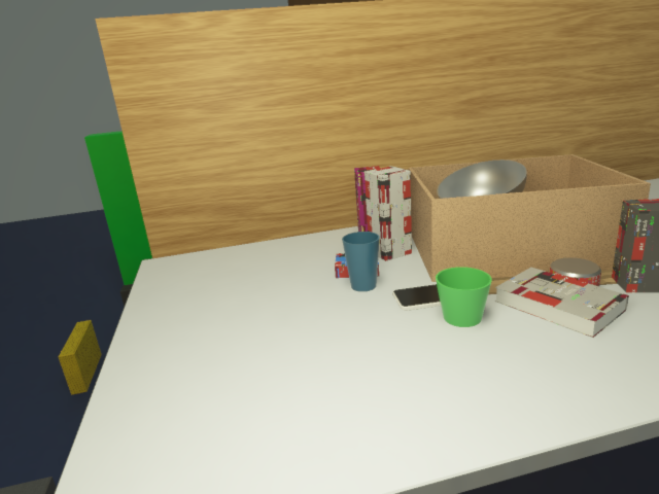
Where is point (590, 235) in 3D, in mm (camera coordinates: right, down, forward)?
(501, -23, 889)

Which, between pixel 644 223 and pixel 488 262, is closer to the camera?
pixel 644 223

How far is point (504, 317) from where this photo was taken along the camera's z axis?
0.784 metres

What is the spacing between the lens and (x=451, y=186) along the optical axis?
106.7 cm

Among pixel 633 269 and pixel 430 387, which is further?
pixel 633 269

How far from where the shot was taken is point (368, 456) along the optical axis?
0.531m

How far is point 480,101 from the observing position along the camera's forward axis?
1.464 meters

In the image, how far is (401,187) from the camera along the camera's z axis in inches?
39.59

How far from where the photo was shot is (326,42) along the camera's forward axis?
4.263 ft

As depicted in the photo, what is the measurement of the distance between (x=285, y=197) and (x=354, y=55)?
0.457 m

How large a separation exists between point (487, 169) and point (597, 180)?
23.2 centimetres

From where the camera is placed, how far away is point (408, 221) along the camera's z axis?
1042mm

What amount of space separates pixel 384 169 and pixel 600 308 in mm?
510

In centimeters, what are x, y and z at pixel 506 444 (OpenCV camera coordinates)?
(20.2, 22.6, 53.1)

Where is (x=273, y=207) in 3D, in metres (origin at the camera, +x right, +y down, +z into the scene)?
(-0.172, -0.122, 1.422)

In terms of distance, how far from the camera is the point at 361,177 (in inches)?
43.07

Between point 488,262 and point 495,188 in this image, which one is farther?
point 495,188

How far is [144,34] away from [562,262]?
1.127 m

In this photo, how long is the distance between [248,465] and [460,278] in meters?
0.467

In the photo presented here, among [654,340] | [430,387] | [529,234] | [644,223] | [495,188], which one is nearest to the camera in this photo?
[430,387]

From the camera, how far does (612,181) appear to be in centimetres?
96.0

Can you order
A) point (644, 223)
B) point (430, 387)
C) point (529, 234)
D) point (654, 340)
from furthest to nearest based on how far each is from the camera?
point (529, 234) > point (644, 223) > point (654, 340) > point (430, 387)

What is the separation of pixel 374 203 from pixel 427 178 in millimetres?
201
